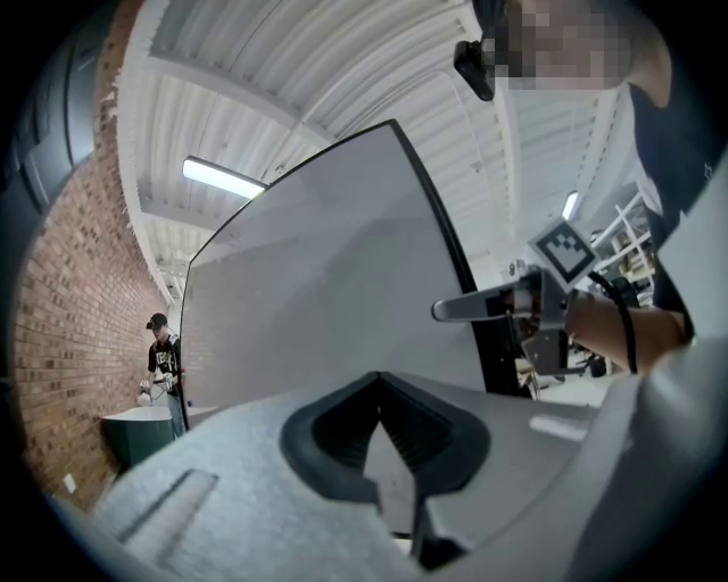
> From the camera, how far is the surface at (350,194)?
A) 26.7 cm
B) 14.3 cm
A
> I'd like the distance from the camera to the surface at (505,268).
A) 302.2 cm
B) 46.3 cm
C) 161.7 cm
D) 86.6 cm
A
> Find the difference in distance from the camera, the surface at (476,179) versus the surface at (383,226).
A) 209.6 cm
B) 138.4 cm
B
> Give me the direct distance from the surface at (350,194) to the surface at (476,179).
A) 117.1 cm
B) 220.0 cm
B
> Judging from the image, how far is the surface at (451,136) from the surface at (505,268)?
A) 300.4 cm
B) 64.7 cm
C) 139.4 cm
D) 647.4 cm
A
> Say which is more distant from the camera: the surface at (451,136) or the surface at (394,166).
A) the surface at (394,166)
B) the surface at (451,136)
B
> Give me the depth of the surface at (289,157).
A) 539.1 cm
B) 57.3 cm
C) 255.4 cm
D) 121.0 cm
D
